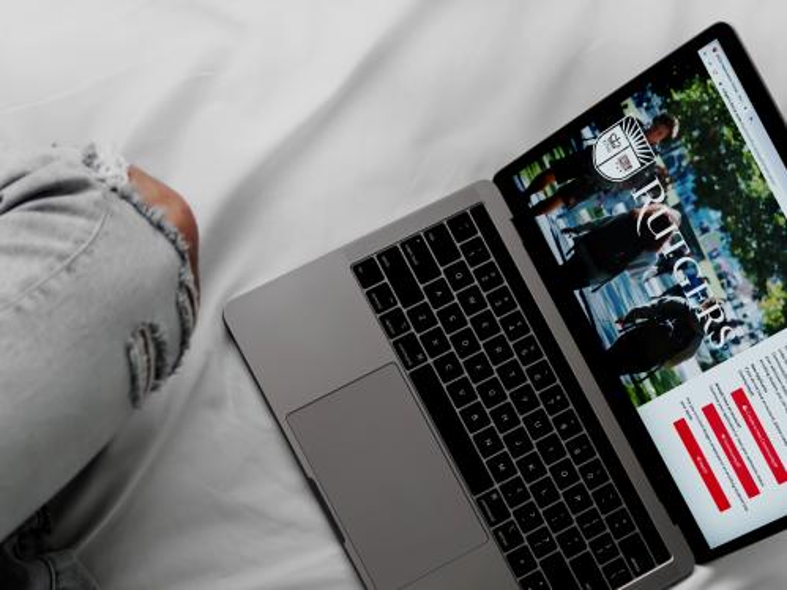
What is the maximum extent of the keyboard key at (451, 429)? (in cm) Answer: 9.8 centimeters
